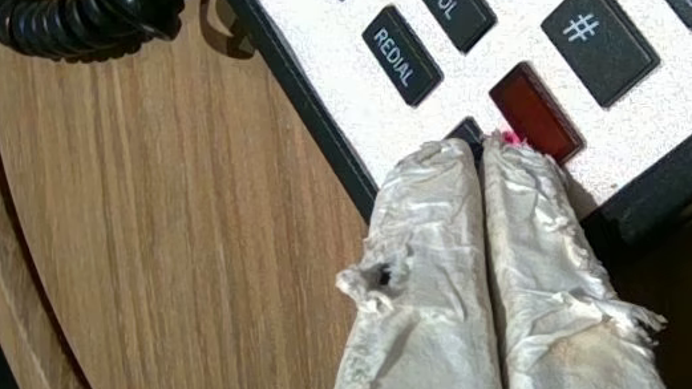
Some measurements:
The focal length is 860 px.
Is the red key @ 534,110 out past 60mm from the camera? yes
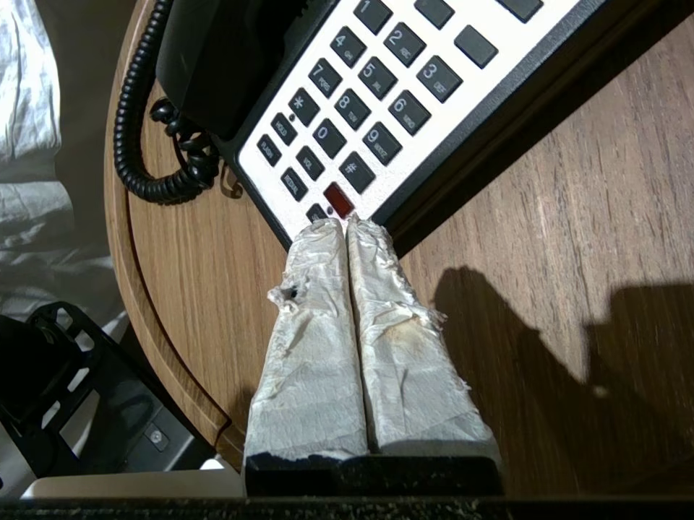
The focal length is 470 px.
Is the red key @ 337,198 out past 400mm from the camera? no
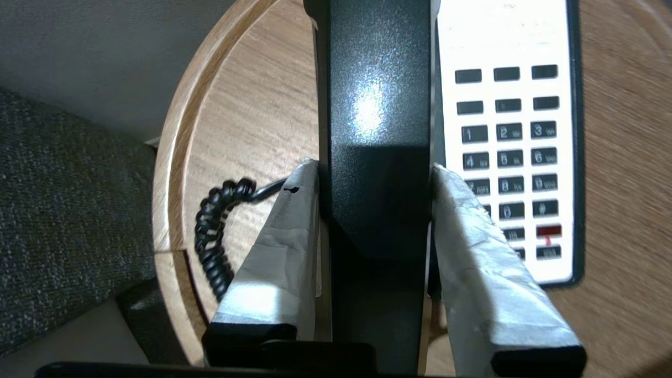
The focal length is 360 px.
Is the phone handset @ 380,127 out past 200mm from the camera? no
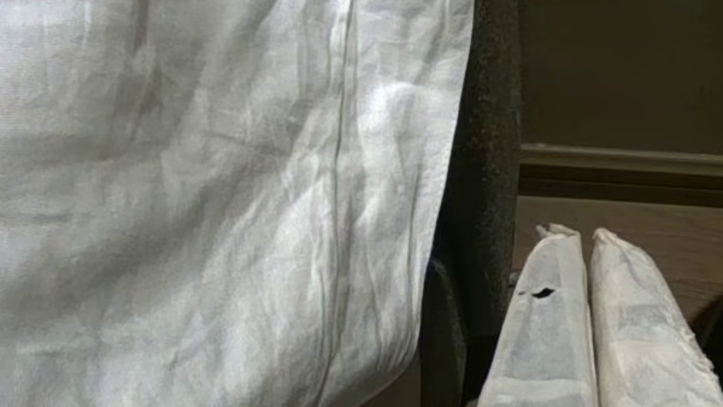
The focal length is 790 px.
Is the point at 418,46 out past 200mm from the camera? yes
